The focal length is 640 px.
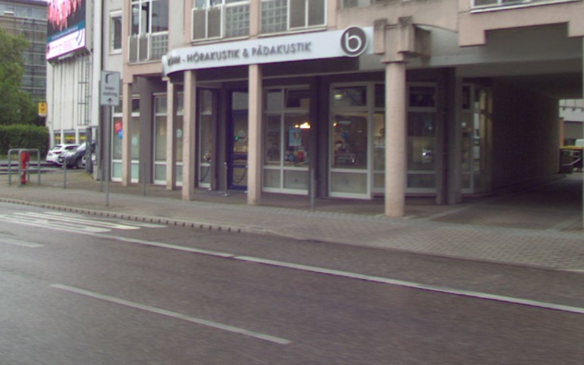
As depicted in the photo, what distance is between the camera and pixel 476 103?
19867mm

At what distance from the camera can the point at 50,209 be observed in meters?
16.8

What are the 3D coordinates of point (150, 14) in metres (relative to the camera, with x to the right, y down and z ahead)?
(-4.89, -5.70, 21.53)

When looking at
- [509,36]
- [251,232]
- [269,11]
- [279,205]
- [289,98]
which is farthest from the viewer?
[289,98]

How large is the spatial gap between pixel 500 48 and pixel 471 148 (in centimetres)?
526

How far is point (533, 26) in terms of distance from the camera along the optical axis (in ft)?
44.0

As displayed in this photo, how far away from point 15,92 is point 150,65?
5404cm

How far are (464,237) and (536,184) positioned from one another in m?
13.3

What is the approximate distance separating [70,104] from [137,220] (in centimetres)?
3787

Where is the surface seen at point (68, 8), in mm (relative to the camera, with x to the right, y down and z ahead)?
(-17265, -13102, 46850)

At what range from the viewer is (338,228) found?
44.3 feet

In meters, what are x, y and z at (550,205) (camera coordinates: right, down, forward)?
(6.68, 0.54, 18.70)

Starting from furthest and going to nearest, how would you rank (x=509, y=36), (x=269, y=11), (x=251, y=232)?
(x=269, y=11), (x=509, y=36), (x=251, y=232)

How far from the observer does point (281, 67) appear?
17675 millimetres

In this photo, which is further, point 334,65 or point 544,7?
point 334,65

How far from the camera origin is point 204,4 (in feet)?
61.8

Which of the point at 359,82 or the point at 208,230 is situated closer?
the point at 208,230

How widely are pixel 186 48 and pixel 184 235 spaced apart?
8.14 m

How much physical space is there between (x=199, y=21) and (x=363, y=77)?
498 centimetres

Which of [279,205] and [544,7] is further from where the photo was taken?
[279,205]

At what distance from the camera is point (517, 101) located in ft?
76.7

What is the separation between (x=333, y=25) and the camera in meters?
15.5

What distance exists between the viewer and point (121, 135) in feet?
79.5
